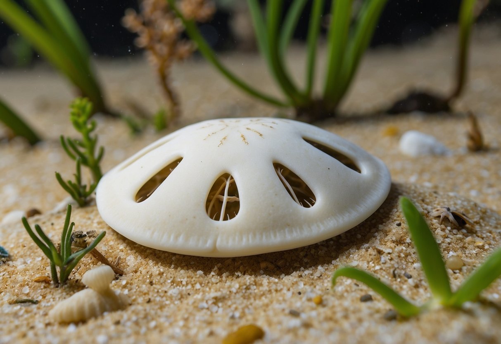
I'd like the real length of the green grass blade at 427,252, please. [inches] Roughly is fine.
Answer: around 1 inch
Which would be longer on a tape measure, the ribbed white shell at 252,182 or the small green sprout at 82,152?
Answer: the ribbed white shell
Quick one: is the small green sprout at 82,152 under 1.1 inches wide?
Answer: yes
